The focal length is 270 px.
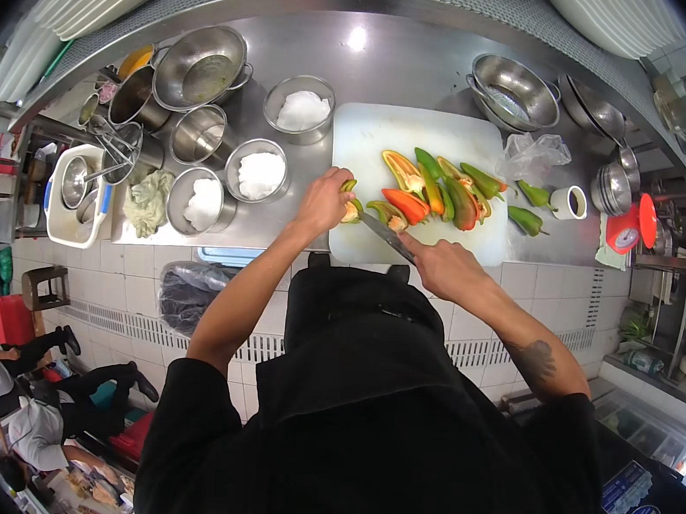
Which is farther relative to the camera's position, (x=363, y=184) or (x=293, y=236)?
(x=363, y=184)

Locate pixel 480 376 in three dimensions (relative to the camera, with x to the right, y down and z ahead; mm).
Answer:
(876, 759, 1430)

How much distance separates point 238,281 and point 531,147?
1.750ft

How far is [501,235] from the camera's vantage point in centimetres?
52.0

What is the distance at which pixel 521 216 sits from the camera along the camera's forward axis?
510 millimetres

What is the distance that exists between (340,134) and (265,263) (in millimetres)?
317

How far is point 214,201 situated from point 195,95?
0.900 feet

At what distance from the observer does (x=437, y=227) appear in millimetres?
539

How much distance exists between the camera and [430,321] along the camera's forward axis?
46.1 cm

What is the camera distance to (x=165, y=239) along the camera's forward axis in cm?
54.4

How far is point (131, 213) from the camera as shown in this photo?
0.525m

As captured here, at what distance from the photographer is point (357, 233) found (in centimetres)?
51.9

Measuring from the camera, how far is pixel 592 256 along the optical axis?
55.4 cm

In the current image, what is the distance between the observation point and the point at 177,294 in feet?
3.089

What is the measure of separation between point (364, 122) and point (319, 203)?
0.242 m

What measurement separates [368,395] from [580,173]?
0.867 meters

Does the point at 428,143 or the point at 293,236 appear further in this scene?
the point at 428,143

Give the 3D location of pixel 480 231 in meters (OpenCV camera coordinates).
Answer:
(0.293, -0.056, 0.522)

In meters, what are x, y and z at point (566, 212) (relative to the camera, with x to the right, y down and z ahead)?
(0.555, -0.115, 0.492)

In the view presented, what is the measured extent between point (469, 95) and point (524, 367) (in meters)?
0.620
